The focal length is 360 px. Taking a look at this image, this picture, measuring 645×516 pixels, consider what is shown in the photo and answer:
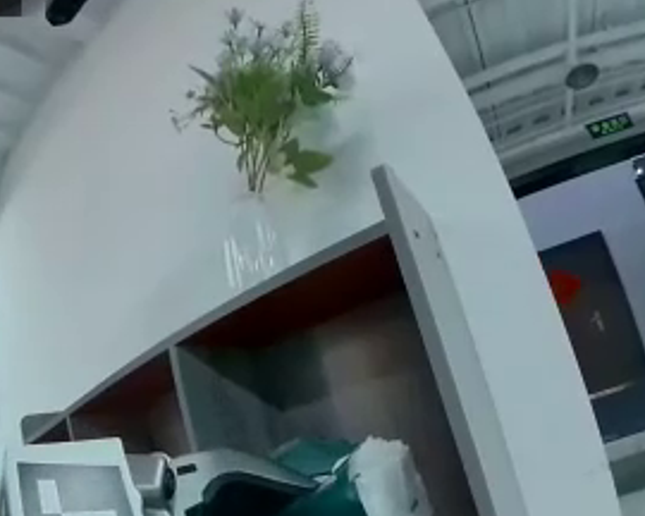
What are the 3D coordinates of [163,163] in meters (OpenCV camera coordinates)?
(-0.303, -0.185, 0.721)

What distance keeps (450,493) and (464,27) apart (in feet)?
7.253

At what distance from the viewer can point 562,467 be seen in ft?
0.808

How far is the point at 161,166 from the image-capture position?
725 mm

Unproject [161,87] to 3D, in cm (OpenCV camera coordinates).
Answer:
(-36.6, -38.6, 82.7)

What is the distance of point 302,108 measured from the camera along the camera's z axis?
413 millimetres

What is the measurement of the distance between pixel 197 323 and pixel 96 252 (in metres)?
0.592

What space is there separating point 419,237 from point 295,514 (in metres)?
0.230

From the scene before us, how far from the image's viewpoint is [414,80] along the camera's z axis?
45.7 centimetres

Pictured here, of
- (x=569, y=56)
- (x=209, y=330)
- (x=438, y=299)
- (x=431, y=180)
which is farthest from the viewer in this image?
(x=569, y=56)

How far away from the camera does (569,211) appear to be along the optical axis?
301.0cm

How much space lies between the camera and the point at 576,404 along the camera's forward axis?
25.8 centimetres

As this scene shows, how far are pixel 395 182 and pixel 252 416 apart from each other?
0.297 meters

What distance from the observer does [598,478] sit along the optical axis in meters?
0.225

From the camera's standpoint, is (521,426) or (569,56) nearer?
(521,426)

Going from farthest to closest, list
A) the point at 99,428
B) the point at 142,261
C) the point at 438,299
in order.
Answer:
1. the point at 142,261
2. the point at 99,428
3. the point at 438,299

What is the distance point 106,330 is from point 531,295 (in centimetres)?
76.5

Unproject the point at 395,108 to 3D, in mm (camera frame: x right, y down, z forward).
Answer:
(84, -191, 459)

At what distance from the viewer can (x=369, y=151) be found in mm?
460

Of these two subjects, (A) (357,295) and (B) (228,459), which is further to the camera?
(A) (357,295)

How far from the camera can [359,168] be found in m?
0.460

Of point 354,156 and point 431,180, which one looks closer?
point 431,180

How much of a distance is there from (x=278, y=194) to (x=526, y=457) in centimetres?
44.5
